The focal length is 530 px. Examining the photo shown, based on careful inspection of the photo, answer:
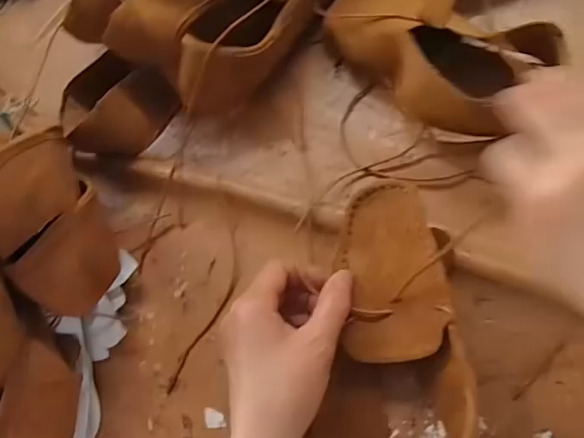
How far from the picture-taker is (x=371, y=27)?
396 millimetres

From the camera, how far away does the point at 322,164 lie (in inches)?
16.60

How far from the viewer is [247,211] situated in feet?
1.38

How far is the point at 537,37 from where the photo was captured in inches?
13.30

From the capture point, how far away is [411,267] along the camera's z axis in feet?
1.10

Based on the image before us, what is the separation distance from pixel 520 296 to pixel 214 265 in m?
0.24

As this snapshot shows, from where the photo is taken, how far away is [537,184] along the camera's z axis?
0.746 feet

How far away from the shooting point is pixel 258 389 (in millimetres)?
303

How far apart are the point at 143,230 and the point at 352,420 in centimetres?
24.9

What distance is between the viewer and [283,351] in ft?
1.01

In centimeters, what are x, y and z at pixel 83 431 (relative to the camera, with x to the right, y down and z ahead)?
(-19.3, 16.8, 40.8)

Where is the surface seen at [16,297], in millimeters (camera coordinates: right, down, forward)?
(-231, 51, 387)

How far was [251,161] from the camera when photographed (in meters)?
0.45

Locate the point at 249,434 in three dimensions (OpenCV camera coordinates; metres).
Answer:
(-0.031, 0.125, 0.297)
